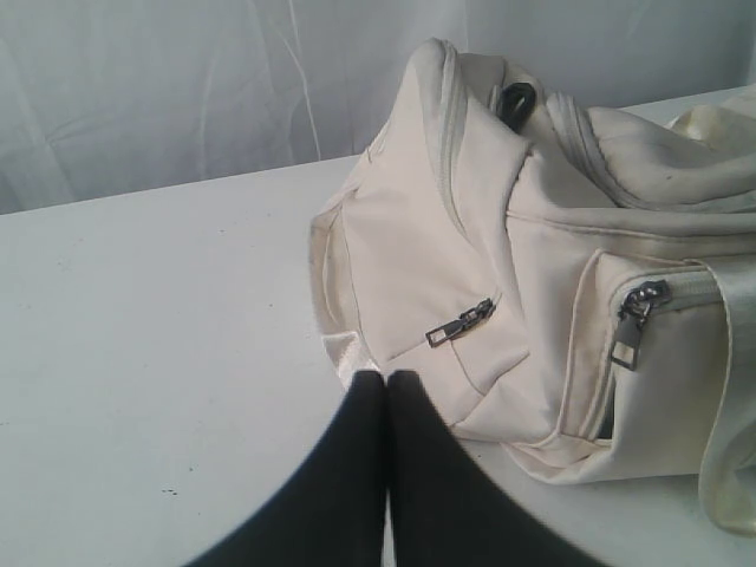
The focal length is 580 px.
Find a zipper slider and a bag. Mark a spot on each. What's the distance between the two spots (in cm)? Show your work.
Zipper slider: at (468, 319), depth ~ 31.9 cm
Bag: at (586, 236), depth ~ 22.6 cm
Offset in the image plane ~ 5.2 cm
Depth offset = 31.9 - 22.6 = 9.3 cm
Total distance = sqrt(offset in the image plane**2 + depth offset**2) = sqrt(5.2**2 + 9.3**2) = 10.7 cm
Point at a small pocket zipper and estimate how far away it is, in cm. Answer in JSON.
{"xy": [642, 300], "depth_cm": 20.7}
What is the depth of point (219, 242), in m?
0.562
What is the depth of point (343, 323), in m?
0.377
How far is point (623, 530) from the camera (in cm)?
27.8
